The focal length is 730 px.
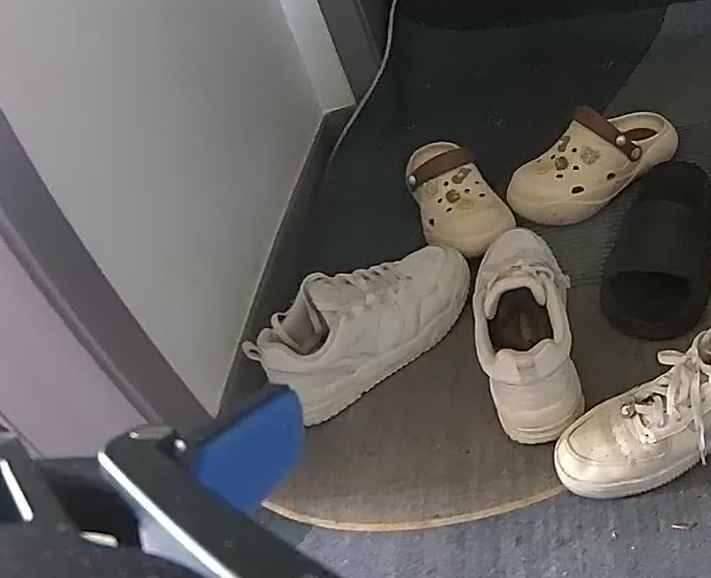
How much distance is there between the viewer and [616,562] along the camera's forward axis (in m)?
0.598

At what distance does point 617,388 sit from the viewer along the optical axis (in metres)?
0.731

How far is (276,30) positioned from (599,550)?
0.915m

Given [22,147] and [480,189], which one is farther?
[480,189]

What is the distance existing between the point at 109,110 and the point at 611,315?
1.945 feet

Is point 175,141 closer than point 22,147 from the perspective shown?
No

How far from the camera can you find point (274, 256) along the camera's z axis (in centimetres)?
102.6

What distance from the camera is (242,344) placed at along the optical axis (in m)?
0.907

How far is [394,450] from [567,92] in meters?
0.718

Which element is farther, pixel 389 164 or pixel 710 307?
pixel 389 164

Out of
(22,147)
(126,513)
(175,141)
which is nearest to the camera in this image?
(126,513)

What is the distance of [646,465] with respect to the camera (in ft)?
2.004

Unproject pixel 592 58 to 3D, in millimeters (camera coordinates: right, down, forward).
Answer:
(421, -423, 1233)

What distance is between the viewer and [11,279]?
0.597 m

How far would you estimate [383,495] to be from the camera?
75.3cm

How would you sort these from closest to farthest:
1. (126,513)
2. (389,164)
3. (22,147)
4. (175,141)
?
(126,513)
(22,147)
(175,141)
(389,164)

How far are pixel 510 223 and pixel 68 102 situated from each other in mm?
566

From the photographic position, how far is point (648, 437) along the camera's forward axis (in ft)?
1.995

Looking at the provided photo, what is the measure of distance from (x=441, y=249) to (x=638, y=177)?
29.7cm

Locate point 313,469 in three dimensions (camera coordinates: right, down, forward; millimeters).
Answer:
(-52, 202, 812)

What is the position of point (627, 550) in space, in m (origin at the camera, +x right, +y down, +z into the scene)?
(0.236, 0.243, 0.603)

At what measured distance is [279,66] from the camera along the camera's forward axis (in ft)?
3.745

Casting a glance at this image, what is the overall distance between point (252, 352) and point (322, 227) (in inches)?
12.20
